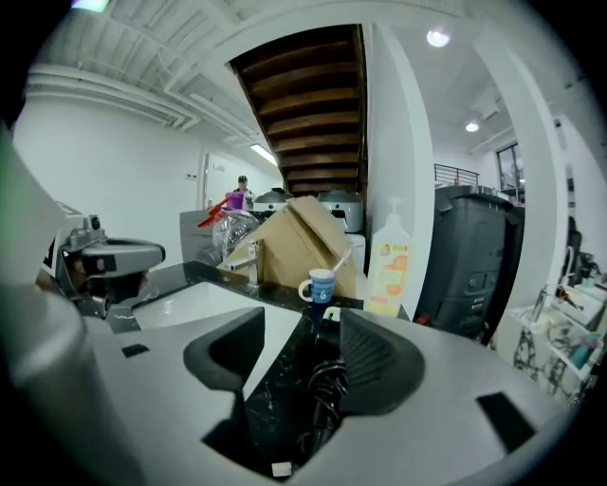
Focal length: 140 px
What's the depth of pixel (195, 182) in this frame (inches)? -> 78.8 inches
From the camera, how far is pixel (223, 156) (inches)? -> 94.3 inches
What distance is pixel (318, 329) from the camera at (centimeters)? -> 29.2 centimeters
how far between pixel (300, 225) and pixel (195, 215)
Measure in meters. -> 0.817 meters
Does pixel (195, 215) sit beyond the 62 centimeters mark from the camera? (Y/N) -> Y
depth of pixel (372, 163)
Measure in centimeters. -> 166.7 centimeters
